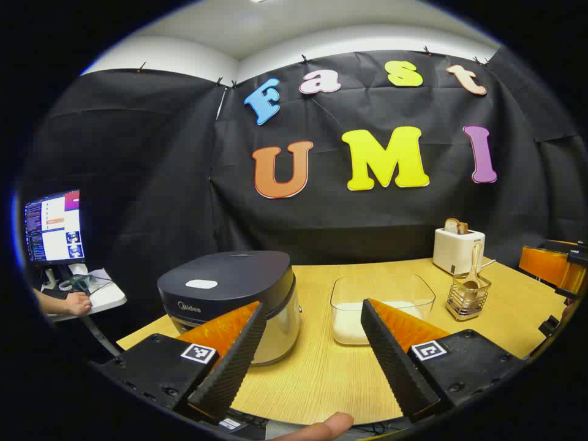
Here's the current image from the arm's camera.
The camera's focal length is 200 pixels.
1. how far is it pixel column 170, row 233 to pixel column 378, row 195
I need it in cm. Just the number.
97.0
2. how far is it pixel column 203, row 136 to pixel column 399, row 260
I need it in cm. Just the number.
124.0
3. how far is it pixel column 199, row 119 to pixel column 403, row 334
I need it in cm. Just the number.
128.0
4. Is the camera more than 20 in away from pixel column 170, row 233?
Yes
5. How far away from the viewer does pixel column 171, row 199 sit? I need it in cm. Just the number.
83.8
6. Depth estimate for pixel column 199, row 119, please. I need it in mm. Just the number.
905
